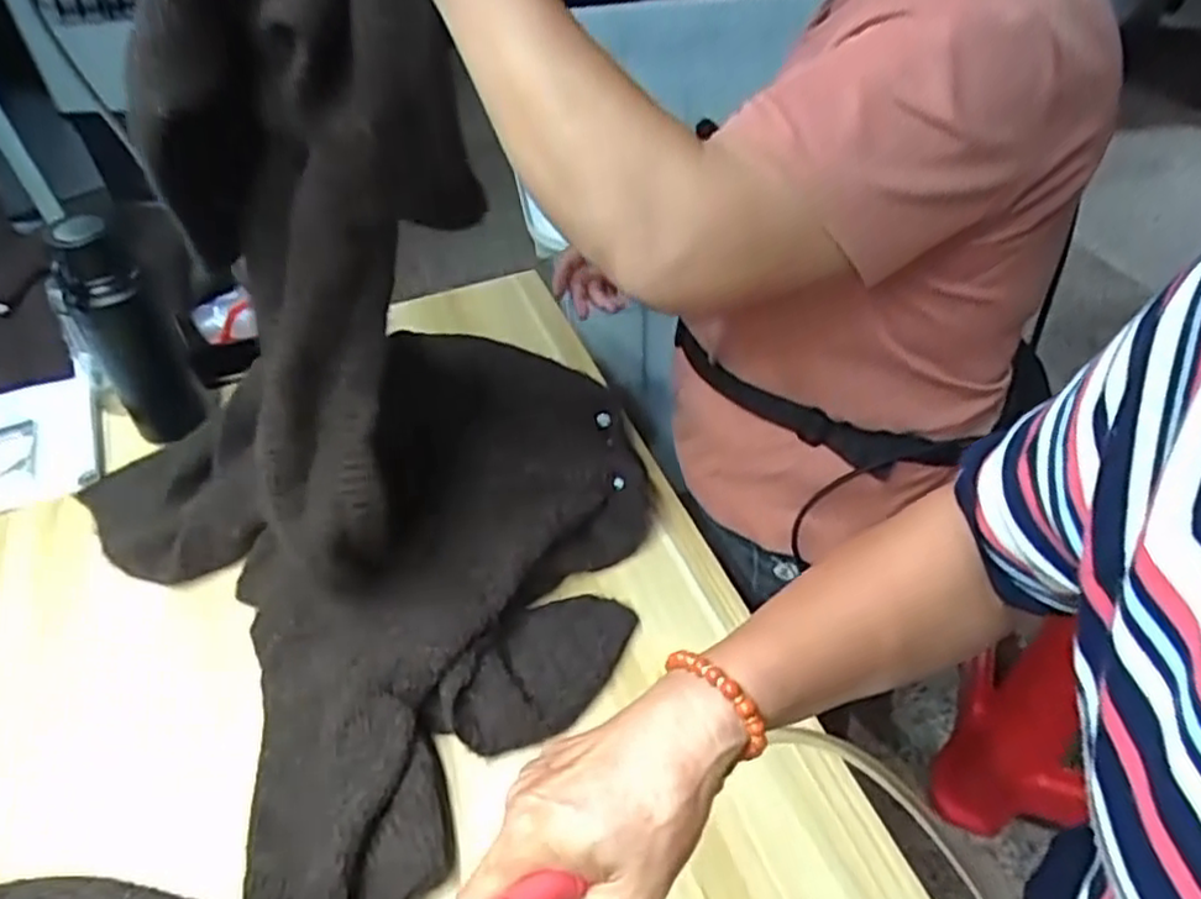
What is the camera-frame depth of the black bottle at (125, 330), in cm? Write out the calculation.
Edges: (62, 219), (189, 432)
Physical span across the line of sight ~ 25.0 cm
Span in the image = sqrt((189 - 62)**2 + (432 - 219)**2) = 248 px
Focal length ~ 840 px
Depth = focal length * physical span / span in the image = 840 * 25.0 / 248 = 84.7 cm
